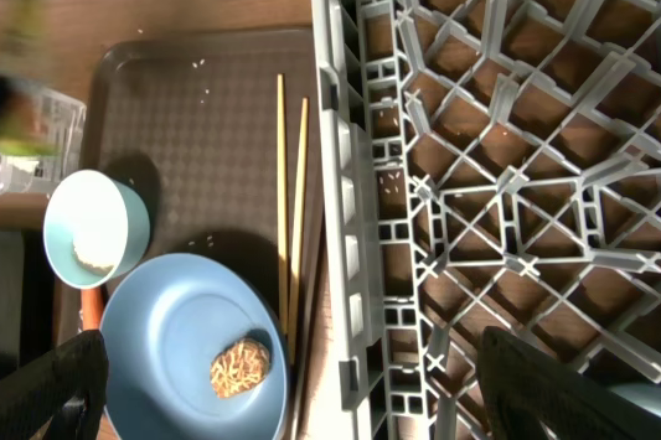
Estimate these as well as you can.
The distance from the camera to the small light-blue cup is forty-three centimetres.
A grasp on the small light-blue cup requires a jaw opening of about twelve centimetres.
